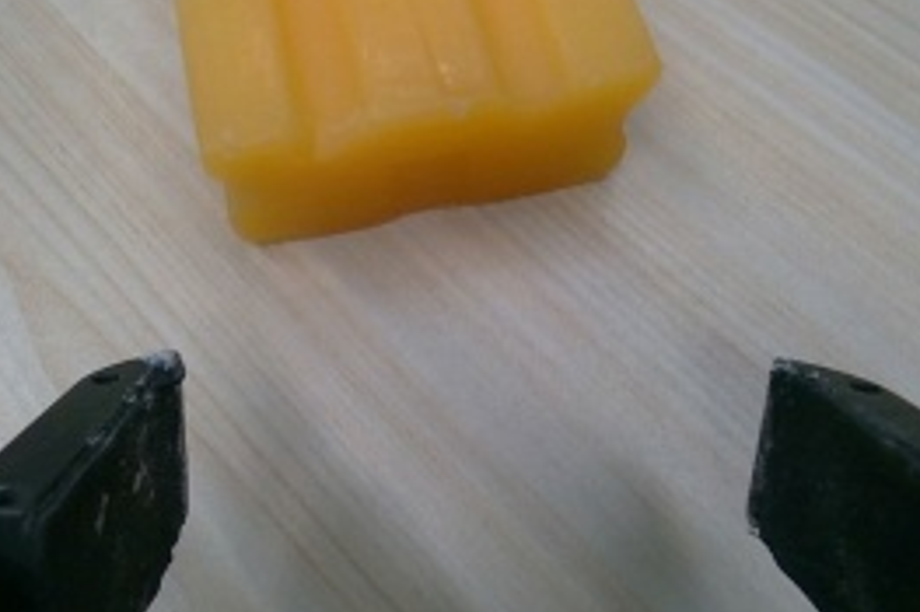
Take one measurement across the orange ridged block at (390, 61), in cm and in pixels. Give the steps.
Actual span ≈ 7.1 cm
Edge pixels: (189, 84), (648, 33)
Span in pixels = √((648 - 189)² + (84 - 33)²) = 462 px
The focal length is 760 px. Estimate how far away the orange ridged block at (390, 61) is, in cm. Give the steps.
Depth = focal length · actual span / span in pixels = 760 · 7.1 / 462 = 11.7 cm
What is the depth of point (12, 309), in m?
0.136
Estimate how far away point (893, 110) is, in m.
0.146
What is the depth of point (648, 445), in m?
0.125
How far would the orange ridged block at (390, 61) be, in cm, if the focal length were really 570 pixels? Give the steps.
Depth = focal length · actual span / span in pixels = 570 · 7.1 / 462 = 8.8 cm
